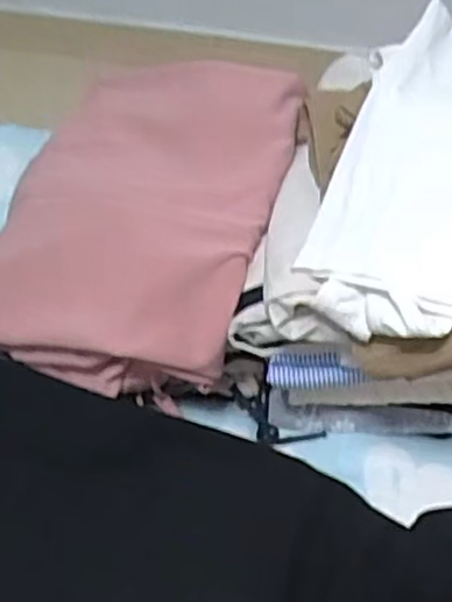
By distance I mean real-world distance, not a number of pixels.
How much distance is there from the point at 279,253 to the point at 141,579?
0.951ft

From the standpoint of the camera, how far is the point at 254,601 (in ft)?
2.021

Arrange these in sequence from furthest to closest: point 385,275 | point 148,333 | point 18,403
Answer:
point 18,403 > point 148,333 > point 385,275

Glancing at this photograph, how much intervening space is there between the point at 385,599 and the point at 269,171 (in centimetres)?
37.1

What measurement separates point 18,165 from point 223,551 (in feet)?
1.583

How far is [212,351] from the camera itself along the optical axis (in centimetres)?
62.1

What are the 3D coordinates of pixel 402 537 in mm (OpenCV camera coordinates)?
(145, 194, 613)

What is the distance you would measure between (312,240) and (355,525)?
0.245 metres

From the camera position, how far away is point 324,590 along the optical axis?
614mm

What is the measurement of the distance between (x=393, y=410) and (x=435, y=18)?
322 millimetres

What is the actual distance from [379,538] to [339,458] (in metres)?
0.083

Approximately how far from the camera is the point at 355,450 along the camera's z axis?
2.237 feet

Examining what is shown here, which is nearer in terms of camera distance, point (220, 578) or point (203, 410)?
point (220, 578)

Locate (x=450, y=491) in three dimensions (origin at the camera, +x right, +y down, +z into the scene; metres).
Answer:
(0.196, 0.167, 0.654)

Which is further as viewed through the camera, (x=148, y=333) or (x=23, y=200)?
(x=23, y=200)

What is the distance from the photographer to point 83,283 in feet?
2.068

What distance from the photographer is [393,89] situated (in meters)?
0.587

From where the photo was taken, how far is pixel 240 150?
0.684 m

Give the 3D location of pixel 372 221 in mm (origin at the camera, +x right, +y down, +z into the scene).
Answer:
(102, -55, 541)

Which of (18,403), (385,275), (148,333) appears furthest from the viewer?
(18,403)

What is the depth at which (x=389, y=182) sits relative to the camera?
55.1 centimetres

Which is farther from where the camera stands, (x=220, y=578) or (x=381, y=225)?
(x=220, y=578)

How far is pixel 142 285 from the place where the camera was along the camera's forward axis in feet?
2.027
